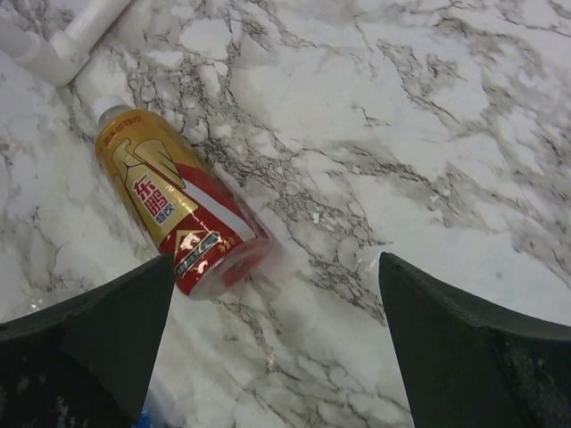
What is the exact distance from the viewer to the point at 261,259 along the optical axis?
0.264 metres

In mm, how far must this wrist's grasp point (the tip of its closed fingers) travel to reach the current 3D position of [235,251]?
74

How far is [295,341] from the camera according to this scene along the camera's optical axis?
257mm

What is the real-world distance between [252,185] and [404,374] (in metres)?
0.199

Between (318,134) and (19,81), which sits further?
(19,81)

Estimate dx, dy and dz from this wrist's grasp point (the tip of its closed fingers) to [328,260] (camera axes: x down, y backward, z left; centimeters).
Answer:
(1.4, -11.2, -3.6)

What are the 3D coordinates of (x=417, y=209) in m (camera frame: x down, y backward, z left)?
(-0.005, -0.251, -0.093)

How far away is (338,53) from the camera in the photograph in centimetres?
28.9

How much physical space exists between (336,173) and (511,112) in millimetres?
131

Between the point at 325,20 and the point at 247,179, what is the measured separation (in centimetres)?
15.2

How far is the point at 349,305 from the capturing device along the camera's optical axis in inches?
9.91

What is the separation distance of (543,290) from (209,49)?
1.077ft

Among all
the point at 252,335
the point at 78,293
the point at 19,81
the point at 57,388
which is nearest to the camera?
the point at 57,388

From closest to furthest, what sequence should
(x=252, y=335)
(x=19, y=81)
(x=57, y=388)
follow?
1. (x=57, y=388)
2. (x=252, y=335)
3. (x=19, y=81)

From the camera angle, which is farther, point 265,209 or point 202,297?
point 265,209

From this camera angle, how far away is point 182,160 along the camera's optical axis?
244 millimetres

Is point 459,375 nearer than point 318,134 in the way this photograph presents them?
Yes

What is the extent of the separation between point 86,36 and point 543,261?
17.07 inches

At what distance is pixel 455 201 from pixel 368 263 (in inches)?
2.98

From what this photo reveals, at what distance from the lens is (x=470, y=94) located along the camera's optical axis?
25.6 cm

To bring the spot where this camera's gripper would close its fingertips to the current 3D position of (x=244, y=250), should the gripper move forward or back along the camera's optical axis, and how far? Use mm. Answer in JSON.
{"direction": "forward", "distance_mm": 76}

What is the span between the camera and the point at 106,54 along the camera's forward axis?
1.161ft

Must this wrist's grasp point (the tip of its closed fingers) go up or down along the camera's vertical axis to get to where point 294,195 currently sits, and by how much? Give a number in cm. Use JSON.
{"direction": "up", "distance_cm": 3.6}

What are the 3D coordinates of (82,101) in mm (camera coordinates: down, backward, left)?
(-117, -351, 209)

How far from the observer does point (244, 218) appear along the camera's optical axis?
23.1cm

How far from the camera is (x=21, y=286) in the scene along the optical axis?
0.329 m

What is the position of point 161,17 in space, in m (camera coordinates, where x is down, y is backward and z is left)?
(-0.198, -0.344, 0.126)
